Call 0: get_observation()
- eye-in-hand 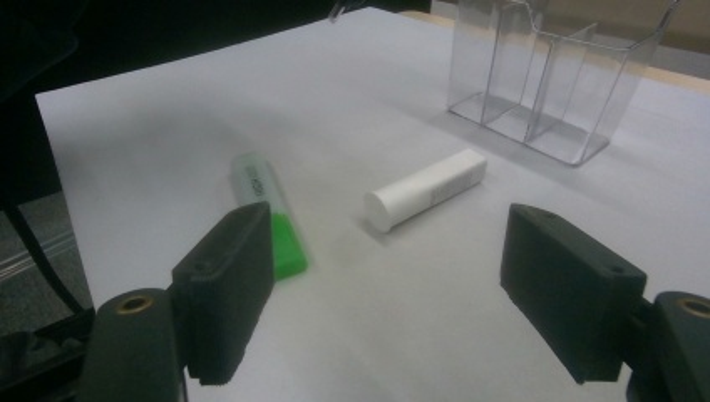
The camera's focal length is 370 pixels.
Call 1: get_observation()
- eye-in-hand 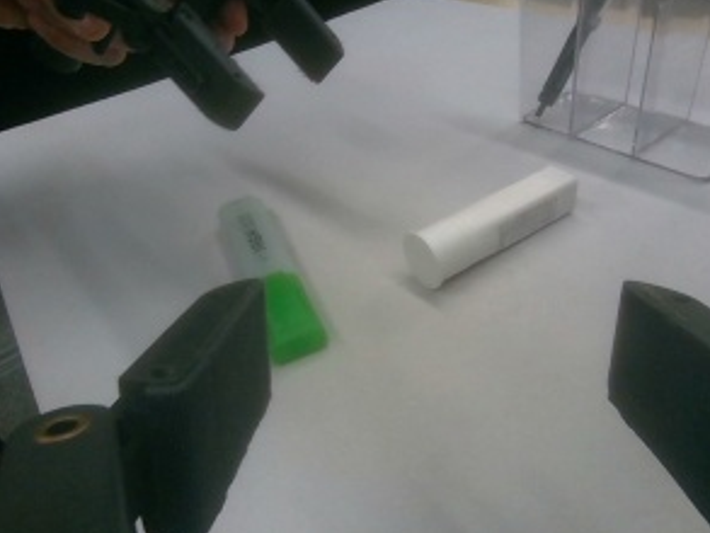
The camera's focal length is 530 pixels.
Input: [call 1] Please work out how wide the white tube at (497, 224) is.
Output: About 0.024 m.
